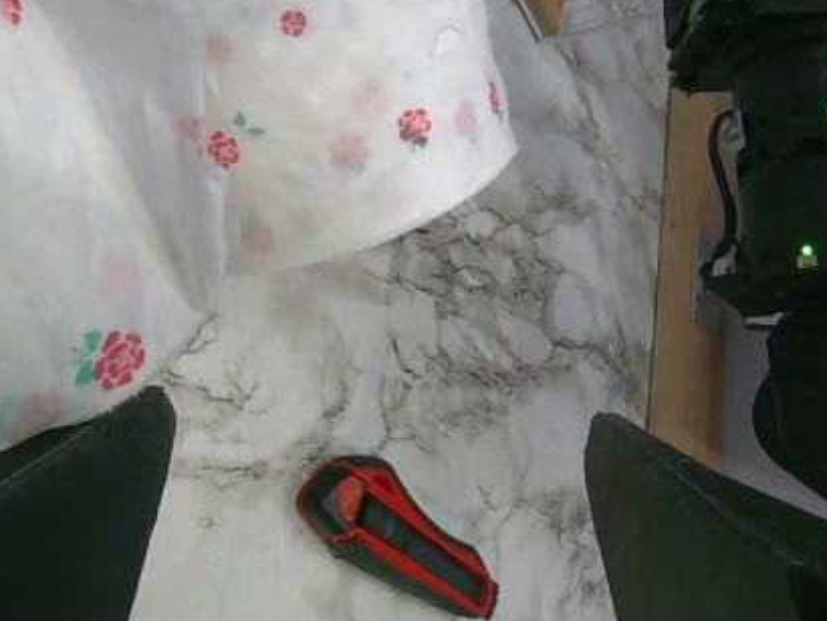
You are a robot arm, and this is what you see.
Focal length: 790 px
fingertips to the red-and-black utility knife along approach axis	6.5 cm.
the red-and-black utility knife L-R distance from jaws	0.7 cm left.
